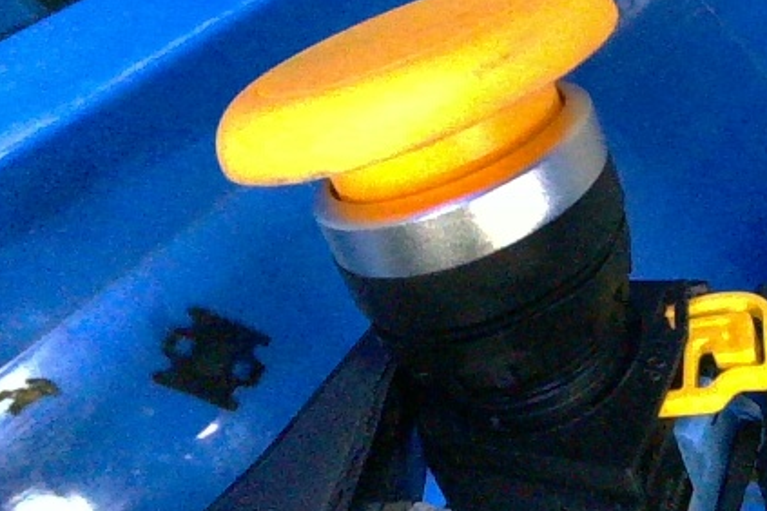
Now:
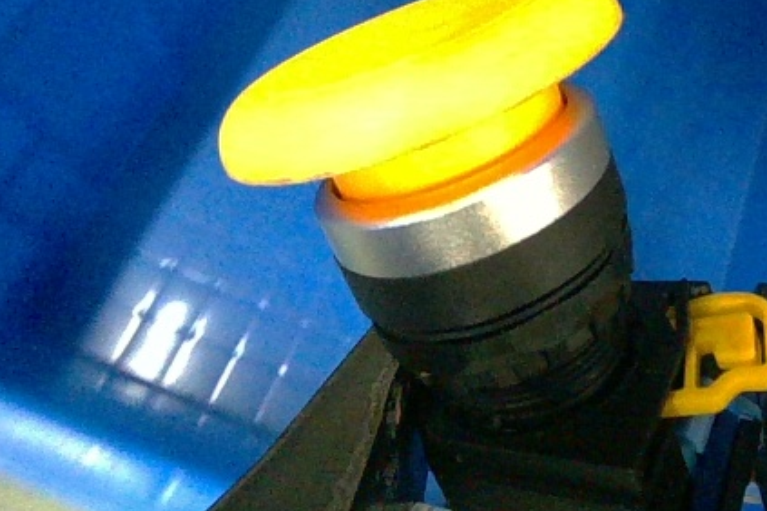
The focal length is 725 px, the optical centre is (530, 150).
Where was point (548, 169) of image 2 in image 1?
moved
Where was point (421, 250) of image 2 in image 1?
moved
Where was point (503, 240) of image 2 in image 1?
moved
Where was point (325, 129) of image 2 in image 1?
moved
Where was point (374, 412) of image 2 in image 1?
on the gripper
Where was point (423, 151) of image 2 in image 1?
moved
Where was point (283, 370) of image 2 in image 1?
out of view
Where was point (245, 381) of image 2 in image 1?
out of view
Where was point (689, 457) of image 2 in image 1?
on the gripper
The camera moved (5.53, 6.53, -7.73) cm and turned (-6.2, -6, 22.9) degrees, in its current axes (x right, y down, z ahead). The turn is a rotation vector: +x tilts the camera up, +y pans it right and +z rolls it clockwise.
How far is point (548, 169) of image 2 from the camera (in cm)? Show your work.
In image 1: it moved, so can't triangulate
Depth by eye ≈ 6.7 cm
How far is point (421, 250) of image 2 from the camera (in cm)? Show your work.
In image 1: it moved, so can't triangulate
Depth by eye ≈ 6.7 cm
